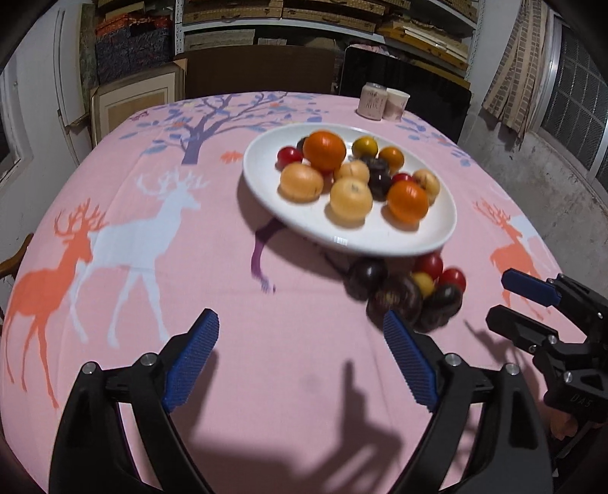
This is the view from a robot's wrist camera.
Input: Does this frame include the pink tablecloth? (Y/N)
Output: Y
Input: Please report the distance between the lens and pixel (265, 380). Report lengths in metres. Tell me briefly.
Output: It's 0.134 metres away.
